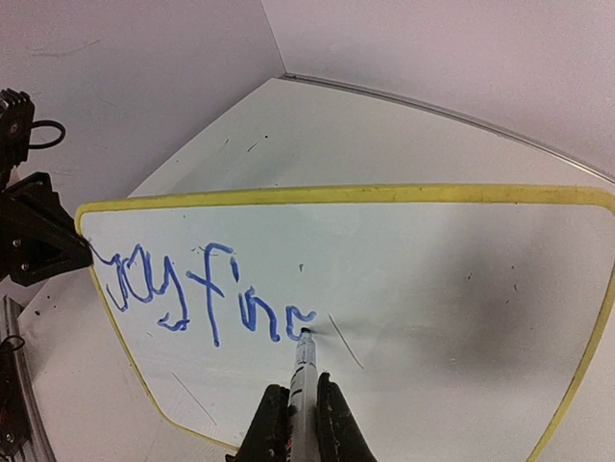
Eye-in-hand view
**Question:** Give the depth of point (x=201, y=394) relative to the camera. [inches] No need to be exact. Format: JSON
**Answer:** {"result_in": 8}

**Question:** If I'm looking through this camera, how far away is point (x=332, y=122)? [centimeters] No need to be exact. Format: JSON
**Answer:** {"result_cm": 50}

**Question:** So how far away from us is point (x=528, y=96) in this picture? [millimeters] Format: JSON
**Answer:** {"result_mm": 352}

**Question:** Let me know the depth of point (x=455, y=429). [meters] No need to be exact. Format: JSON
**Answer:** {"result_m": 0.14}

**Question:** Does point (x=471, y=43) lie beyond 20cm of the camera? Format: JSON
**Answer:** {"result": true}

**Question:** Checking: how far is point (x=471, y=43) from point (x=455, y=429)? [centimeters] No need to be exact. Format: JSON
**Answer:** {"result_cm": 45}

